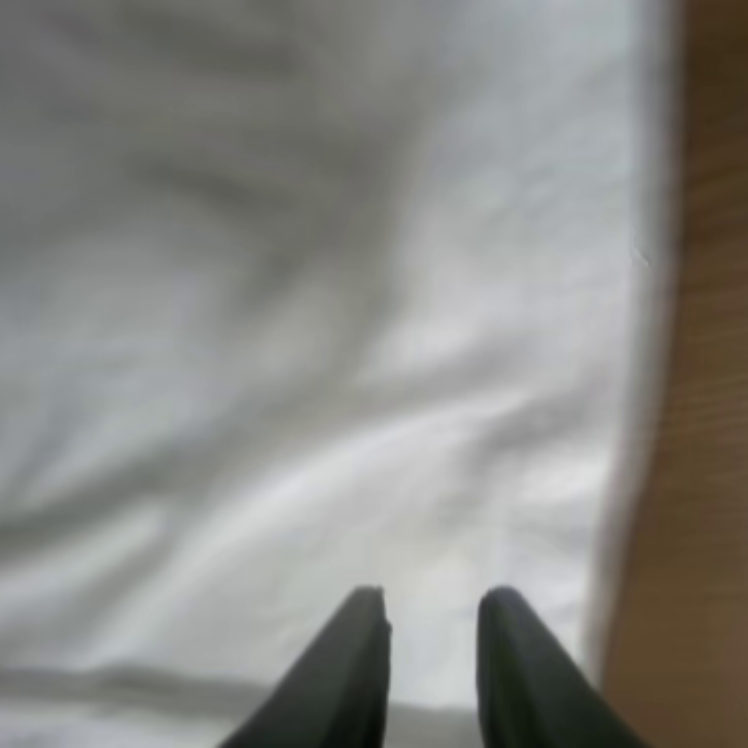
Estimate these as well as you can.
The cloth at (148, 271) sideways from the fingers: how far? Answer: 0.064 m to the left
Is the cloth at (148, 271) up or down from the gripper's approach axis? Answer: up
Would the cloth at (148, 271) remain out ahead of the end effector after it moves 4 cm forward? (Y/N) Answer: Y
